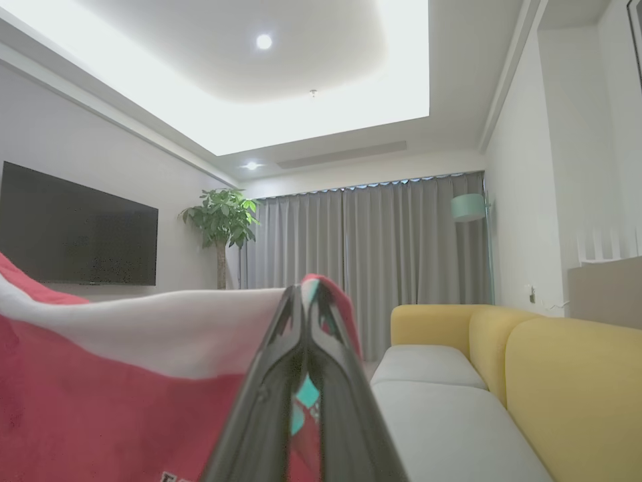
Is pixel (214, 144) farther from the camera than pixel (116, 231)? Yes.
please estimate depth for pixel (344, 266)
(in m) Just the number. 3.92
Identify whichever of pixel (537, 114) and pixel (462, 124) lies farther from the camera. pixel (462, 124)
